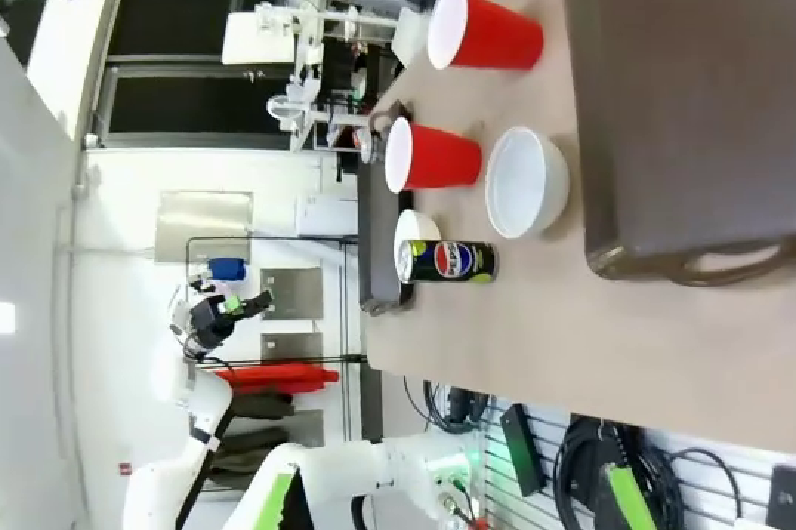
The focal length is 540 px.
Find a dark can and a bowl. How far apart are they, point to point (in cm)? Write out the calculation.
Dark can: pixel (440, 262), depth ≈ 62.2 cm
Bowl: pixel (528, 173), depth ≈ 54.2 cm
Difference across the image ≈ 12.6 cm
Depth difference = 62.2 - 54.2 = 8.0 cm
Total distance = √(difference across the image² + depth difference²) = √(12.6² + 8.0²) = 14.9 cm
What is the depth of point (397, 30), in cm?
257.5
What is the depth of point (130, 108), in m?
3.414
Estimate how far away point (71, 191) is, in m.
3.251
